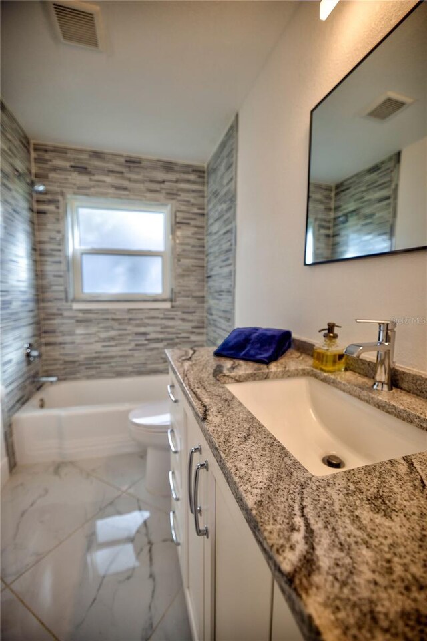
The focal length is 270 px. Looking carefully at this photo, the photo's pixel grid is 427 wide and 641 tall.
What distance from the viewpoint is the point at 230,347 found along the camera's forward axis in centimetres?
108

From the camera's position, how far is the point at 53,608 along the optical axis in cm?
100

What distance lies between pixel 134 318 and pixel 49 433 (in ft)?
3.71

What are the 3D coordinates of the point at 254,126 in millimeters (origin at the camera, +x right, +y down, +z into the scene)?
(242, -1145, 1572)

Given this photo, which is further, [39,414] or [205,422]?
[39,414]

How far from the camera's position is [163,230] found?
2.60 m

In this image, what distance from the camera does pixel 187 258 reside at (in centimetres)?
263

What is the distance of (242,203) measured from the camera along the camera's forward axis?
1752 mm

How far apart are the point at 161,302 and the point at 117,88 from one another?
5.20 feet

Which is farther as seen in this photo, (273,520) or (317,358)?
(317,358)

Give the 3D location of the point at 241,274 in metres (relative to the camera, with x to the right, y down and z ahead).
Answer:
(0.19, -0.31, 1.80)

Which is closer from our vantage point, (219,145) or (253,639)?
(253,639)

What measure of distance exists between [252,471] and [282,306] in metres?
1.00

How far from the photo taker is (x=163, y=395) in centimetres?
258

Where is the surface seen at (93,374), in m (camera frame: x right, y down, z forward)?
(-1.13, 0.51, 2.51)

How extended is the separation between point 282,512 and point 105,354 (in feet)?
8.04

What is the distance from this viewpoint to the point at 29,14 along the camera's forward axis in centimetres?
118

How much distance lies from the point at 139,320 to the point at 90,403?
873mm

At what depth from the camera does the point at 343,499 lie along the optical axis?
0.36 metres

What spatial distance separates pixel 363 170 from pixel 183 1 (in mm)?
1093

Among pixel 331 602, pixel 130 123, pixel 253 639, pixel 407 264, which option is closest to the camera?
pixel 331 602

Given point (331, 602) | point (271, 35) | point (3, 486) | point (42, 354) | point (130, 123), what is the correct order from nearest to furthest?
point (331, 602)
point (271, 35)
point (3, 486)
point (130, 123)
point (42, 354)

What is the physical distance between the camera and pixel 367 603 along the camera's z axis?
24 cm
